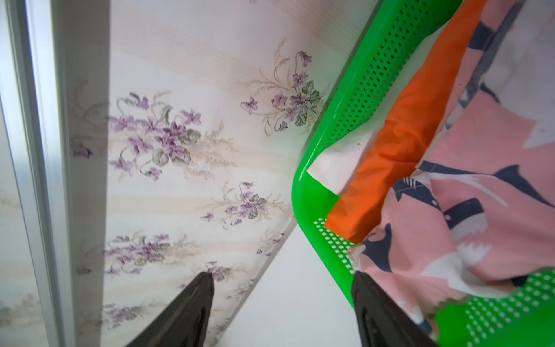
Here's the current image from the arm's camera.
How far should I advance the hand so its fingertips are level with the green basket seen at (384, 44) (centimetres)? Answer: about 21.3 centimetres
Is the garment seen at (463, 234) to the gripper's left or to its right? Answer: right
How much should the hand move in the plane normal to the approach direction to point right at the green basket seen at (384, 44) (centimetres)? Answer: 12.7 centimetres right, 11.3 centimetres up
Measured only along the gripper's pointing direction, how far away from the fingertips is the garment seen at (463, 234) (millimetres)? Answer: about 57 millimetres
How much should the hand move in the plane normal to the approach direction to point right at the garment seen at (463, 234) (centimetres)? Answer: 14.8 centimetres right, 2.3 centimetres down
